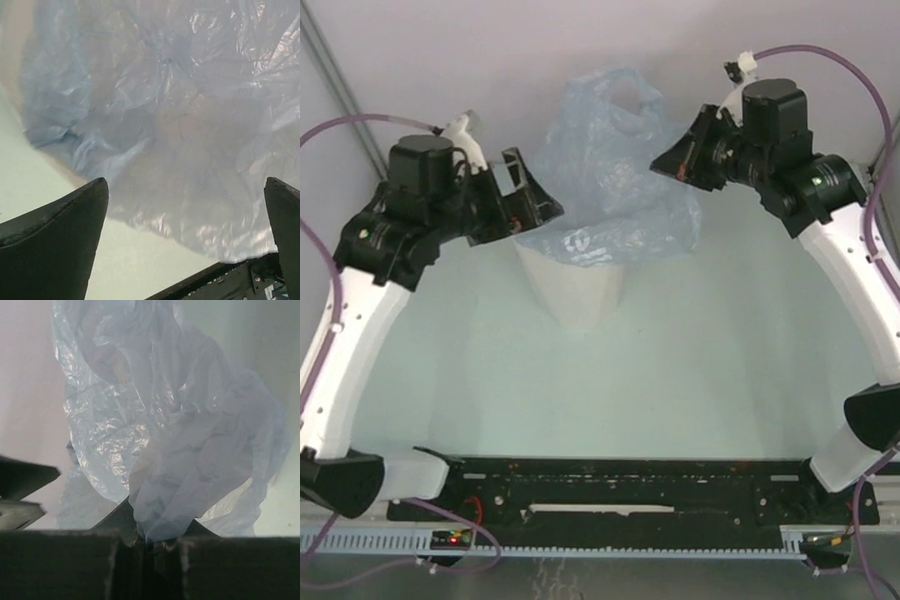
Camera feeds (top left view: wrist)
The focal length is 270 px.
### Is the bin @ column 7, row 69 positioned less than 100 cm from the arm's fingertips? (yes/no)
yes

